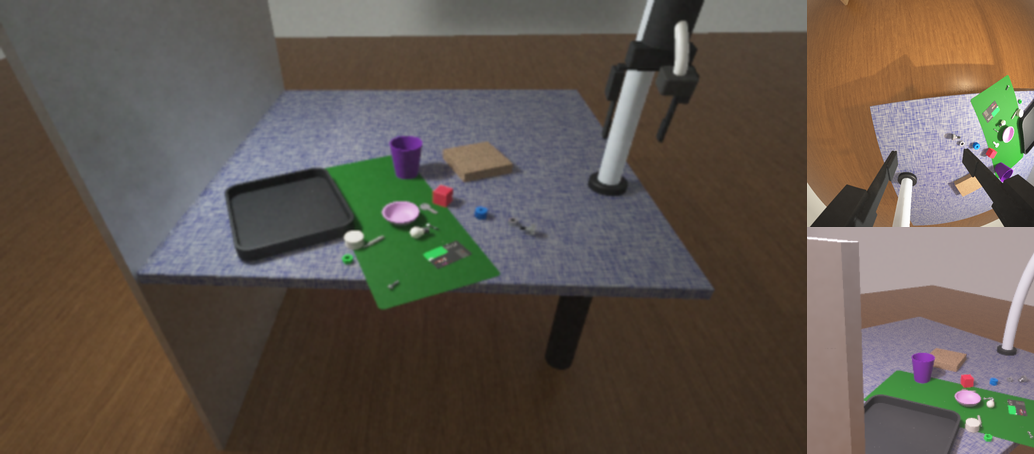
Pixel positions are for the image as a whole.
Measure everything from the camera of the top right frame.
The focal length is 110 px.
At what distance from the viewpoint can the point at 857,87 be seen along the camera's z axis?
40.19 inches

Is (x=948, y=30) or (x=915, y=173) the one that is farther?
(x=948, y=30)

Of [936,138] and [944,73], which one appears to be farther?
[944,73]

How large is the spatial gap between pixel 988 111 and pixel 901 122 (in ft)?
1.151

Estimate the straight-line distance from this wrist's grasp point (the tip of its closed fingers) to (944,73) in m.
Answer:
1.016

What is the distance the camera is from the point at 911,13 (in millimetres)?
853

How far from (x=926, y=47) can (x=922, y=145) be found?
0.963 meters

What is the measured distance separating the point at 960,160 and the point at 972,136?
12.4 centimetres

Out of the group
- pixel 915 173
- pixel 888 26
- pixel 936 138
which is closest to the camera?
pixel 936 138

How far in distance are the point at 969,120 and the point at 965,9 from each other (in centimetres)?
148.1

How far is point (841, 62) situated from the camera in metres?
0.957

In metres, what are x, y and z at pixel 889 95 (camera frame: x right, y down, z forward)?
(-0.309, -0.182, 1.039)

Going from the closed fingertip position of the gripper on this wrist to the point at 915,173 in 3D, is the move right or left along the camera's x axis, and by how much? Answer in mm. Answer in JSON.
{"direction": "left", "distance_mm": 33}

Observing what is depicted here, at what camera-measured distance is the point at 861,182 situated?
1287 mm

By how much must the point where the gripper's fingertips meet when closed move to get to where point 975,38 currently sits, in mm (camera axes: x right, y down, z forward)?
(627, -914, 793)

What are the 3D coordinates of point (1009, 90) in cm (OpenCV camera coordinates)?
(40.5, -10.4, 36.0)

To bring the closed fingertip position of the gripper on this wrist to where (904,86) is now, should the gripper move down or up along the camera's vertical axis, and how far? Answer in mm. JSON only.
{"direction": "up", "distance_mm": 311}

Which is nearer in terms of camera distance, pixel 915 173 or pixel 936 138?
pixel 936 138

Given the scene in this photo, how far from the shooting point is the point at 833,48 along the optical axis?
2.984ft

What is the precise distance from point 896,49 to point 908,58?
17.7 centimetres

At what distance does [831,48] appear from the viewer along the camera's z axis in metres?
0.907

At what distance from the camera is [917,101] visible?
37.5cm

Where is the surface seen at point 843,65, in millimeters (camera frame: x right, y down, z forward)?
(-927, -575, 967)

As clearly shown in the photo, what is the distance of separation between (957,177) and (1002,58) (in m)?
1.407

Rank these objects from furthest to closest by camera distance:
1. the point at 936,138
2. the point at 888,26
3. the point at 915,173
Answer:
the point at 888,26, the point at 915,173, the point at 936,138

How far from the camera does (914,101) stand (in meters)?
0.374

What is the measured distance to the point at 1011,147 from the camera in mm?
415
